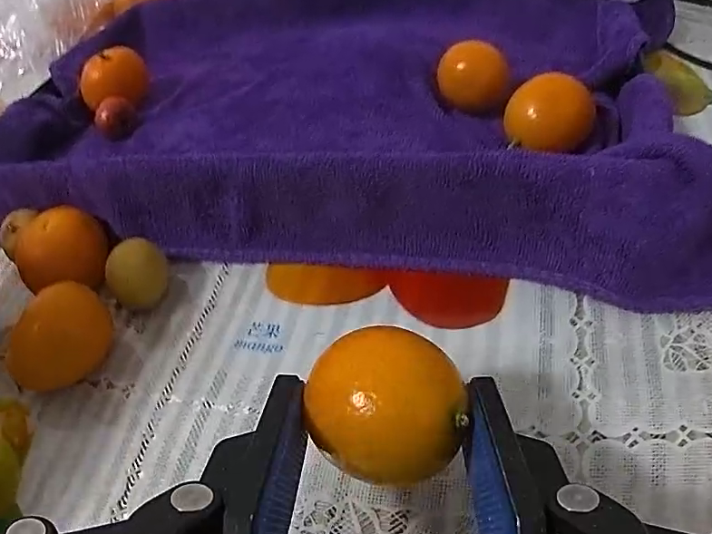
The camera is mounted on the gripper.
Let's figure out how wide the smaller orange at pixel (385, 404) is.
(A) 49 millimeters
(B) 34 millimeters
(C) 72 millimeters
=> (B) 34 millimeters
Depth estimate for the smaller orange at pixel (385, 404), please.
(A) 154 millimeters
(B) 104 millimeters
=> (B) 104 millimeters
